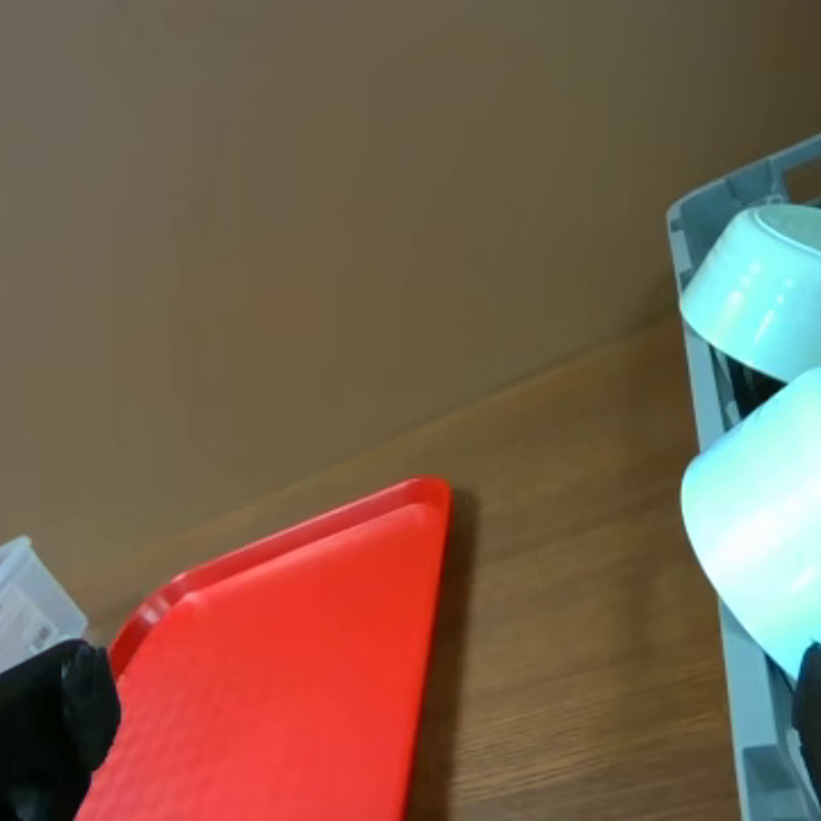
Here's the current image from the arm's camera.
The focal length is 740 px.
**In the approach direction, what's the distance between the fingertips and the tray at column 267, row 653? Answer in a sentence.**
Ignoring sideways offset, the tray at column 267, row 653 is ahead of the fingertips along the approach axis by 0.295 m.

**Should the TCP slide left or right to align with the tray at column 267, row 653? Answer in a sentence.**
Relative to my fingers, the tray at column 267, row 653 is on my left.

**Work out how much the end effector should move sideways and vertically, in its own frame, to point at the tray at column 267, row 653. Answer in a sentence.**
The sideways and vertical offset from the gripper's axis to the tray at column 267, row 653 is 0.123 m to the left and 0.270 m down.

